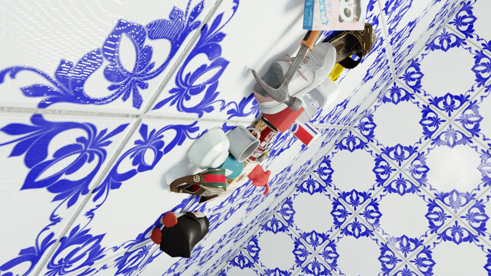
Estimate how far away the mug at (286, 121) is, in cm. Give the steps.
Edges: (302, 106), (278, 131)
Physical size ≈ 10.2 cm
Size in pixels = √((302 - 278)² + (131 - 106)²) = 35 px
Focal length ≈ 350 px
Distance from the camera = focal length · physical size / size in pixels = 350 · 10.2 / 35 = 102.0 cm
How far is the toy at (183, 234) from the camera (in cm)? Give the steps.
Edges: (151, 232), (207, 232)
Physical size ≈ 17.7 cm
Size in pixels = 207 - 151 = 56 px
Distance from the camera = focal length · physical size / size in pixels = 350 · 17.7 / 56 = 110.6 cm
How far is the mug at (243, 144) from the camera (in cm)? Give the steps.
Edges: (241, 125), (241, 162)
Physical size ≈ 10.2 cm
Size in pixels = 162 - 125 = 37 px
Distance from the camera = focal length · physical size / size in pixels = 350 · 10.2 / 37 = 96.5 cm
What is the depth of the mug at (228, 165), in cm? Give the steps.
Edges: (214, 168), (243, 163)
Physical size ≈ 8.4 cm
Size in pixels = √((243 - 214)² + (168 - 163)²) = 29 px
Distance from the camera = focal length · physical size / size in pixels = 350 · 8.4 / 29 = 101.4 cm
